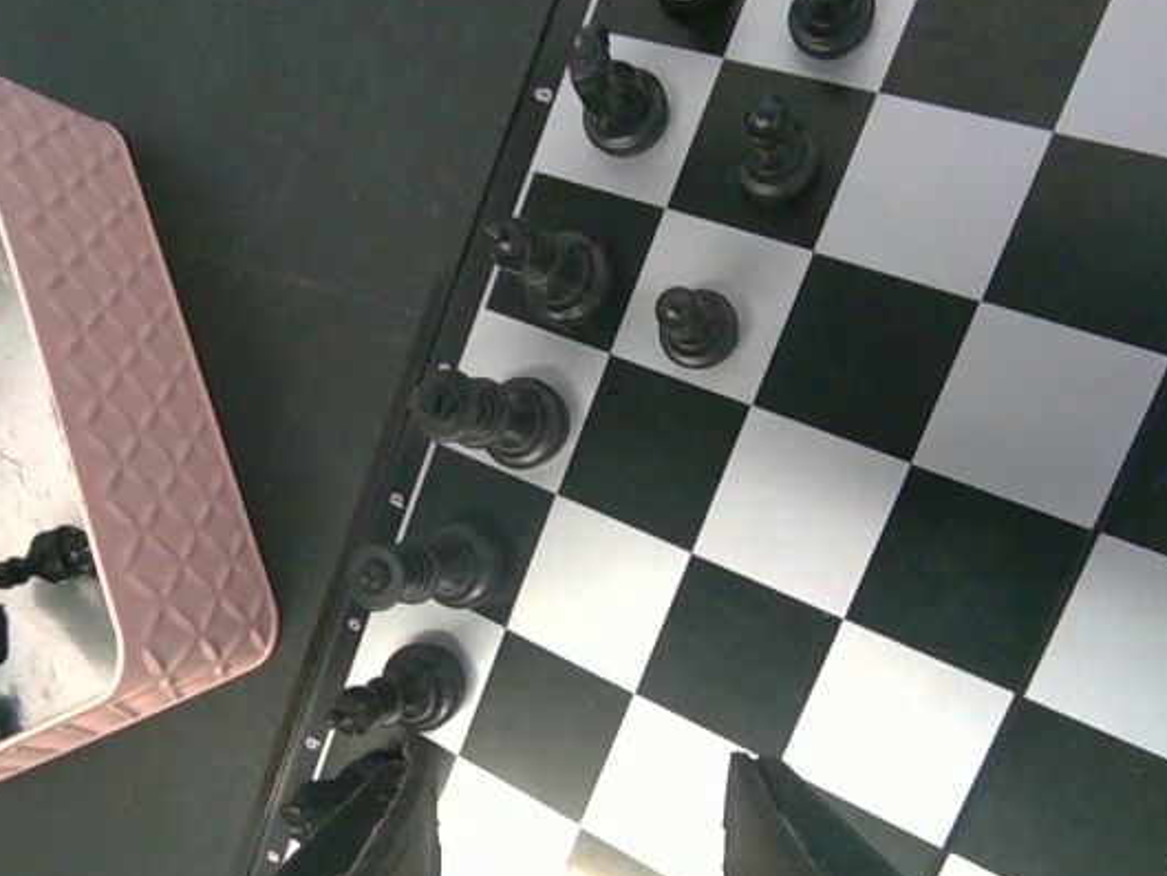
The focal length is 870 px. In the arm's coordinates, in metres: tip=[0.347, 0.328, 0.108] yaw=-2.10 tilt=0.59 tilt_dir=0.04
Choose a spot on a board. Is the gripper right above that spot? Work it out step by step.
Board: pixel (1053, 415)
Spot straight below the gripper: (718, 685)
Offset right in the picture ≈ 0.060 m
Offset up in the picture ≈ 0.050 m
Picture right, in the arm's axes = (cos(yaw), sin(yaw)) = (cos(-2.10), sin(-2.10)) = (-0.505, -0.863)
Picture up, in the arm's axes = (-sin(yaw), cos(yaw)) = (0.863, -0.505)
Move = offset right * picture right + offset up * picture up = 0.060 * (-0.505, -0.863) + 0.050 * (0.863, -0.505) = (0.013, -0.077) m
New position = tip + move = (0.347, 0.328) + (0.013, -0.077) = (0.360, 0.251) m
Distance to move = sqrt(0.013^2 + (-0.077)^2) = 0.078 m
Lined up (within 0.02 m)? 0.078 >= 0.02, so no
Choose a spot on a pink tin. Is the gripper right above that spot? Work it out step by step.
Pink tin: pixel (166, 501)
Spot straight below the gripper: (718, 685)
Offset right in the picture ≈ -0.132 m
Offset up in the picture ≈ 0.037 m
Picture right, in the arm's axes = (cos(yaw), sin(yaw)) = (cos(-2.10), sin(-2.10)) = (-0.505, -0.863)
Picture up, in the arm's axes = (-sin(yaw), cos(yaw)) = (0.863, -0.505)
Move = offset right * picture right + offset up * picture up = -0.132 * (-0.505, -0.863) + 0.037 * (0.863, -0.505) = (0.099, 0.095) m
New position = tip + move = (0.347, 0.328) + (0.099, 0.095) = (0.446, 0.423) m
Distance to move = sqrt(0.099^2 + 0.095^2) = 0.137 m
Lined up (within 0.02 m)? 0.137 >= 0.02, so no
